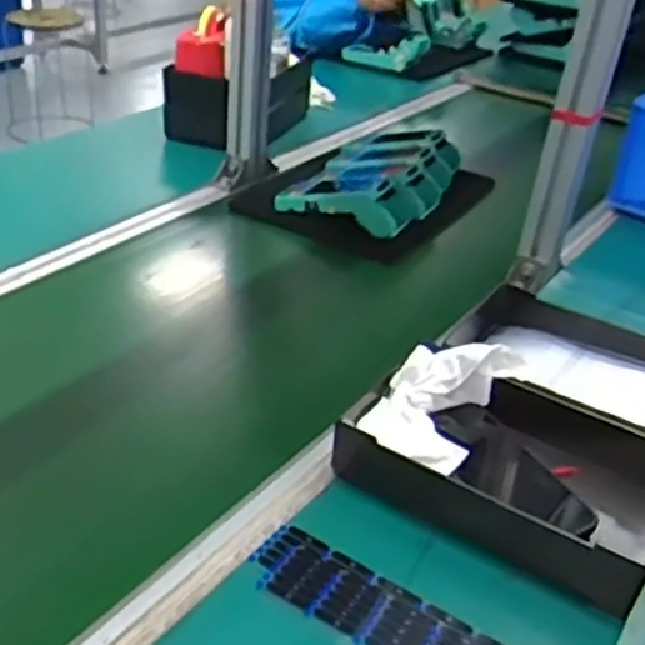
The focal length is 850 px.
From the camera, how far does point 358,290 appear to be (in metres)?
1.00

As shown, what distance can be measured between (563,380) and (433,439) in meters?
0.22

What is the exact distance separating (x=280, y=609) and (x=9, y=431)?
1.231 ft

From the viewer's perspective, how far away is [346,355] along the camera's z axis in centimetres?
90.7

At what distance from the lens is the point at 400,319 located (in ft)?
3.21

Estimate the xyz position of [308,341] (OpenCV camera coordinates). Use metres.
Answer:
(-0.015, 0.021, 0.901)

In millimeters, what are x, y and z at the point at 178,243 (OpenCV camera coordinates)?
(-179, -98, 1051)

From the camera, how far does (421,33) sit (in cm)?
193.3

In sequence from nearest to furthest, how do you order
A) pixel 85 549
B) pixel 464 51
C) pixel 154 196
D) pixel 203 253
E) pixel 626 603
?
1. pixel 626 603
2. pixel 85 549
3. pixel 203 253
4. pixel 154 196
5. pixel 464 51

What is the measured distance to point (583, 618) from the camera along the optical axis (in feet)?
2.03

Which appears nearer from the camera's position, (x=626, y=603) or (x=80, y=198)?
(x=626, y=603)

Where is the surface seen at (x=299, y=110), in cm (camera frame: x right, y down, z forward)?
(-4.1, -36.9, 151.3)

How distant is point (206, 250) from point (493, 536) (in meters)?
0.57

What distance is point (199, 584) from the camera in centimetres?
58.9

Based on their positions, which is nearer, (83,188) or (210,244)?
(210,244)

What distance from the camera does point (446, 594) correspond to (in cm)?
63.7

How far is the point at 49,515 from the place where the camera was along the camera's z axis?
2.717ft

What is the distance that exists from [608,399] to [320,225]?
16.49 inches

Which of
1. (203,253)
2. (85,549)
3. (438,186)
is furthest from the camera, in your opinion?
(438,186)

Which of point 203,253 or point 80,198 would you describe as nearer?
point 203,253

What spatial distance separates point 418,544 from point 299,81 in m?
1.03

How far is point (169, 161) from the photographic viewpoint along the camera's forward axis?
1301mm

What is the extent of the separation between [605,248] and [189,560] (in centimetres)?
79.2
